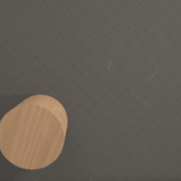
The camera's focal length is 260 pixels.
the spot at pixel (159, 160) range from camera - 26 centimeters
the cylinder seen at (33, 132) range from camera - 19 centimeters
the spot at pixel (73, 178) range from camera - 26 centimeters
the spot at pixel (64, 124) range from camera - 21 centimeters
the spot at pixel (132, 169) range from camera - 26 centimeters
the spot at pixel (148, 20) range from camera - 24 centimeters
